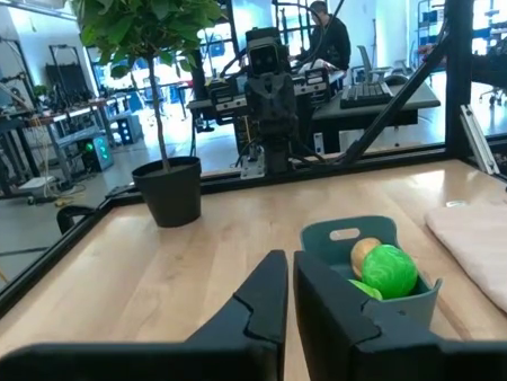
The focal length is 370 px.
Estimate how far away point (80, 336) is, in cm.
38.7
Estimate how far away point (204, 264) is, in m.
0.494
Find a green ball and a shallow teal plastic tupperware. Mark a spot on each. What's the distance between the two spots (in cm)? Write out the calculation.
Green ball: pixel (389, 268), depth ≈ 33.1 cm
Shallow teal plastic tupperware: pixel (374, 226), depth ≈ 41.5 cm
Offset in the image plane ≈ 3.7 cm
Depth offset = 41.5 - 33.1 = 8.4 cm
Total distance = sqrt(offset in the image plane^2 + depth offset^2) = sqrt(3.7^2 + 8.4^2) = 9.2 cm
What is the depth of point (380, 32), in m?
3.988
